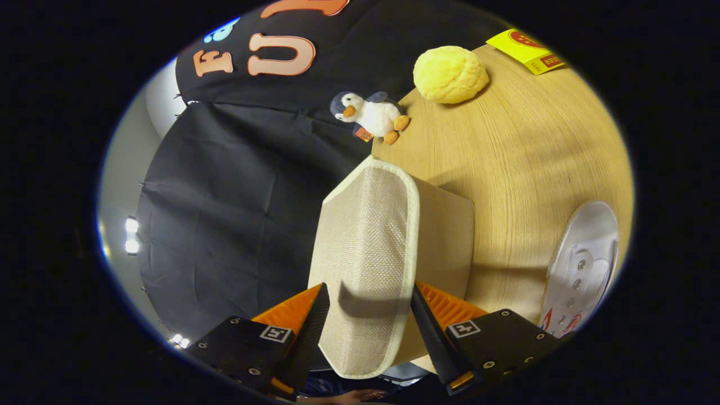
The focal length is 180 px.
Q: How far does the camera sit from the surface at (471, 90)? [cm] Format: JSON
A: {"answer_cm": 23.8}
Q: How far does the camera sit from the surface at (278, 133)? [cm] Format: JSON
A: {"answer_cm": 78.1}
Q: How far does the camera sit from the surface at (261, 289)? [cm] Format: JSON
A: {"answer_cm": 70.7}
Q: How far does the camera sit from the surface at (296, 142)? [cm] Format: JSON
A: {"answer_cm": 82.7}
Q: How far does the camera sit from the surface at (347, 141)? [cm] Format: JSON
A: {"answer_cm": 90.4}
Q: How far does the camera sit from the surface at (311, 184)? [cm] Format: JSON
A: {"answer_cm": 85.2}
